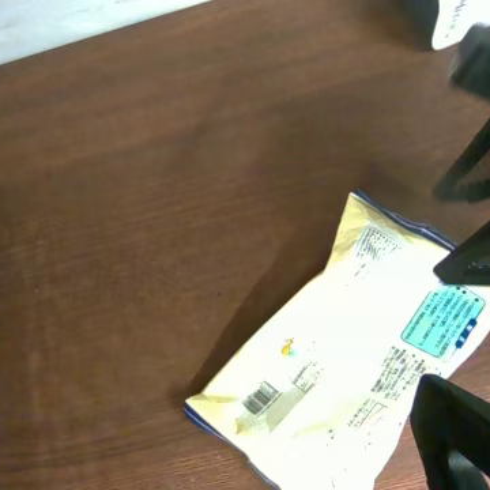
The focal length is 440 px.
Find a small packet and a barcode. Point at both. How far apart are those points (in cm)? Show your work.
Small packet: pixel (306, 400), depth ≈ 31.4 cm
Barcode: pixel (260, 399), depth ≈ 32.3 cm
Gap across the image ≈ 3.2 cm
Depth gap = 32.3 − 31.4 = 0.9 cm
Total distance = √(gap across the image² + depth gap²) = √(3.2² + 0.9²) = 3.3 cm
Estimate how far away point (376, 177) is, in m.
0.383
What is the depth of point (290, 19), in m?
0.453
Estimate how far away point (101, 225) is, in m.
0.406
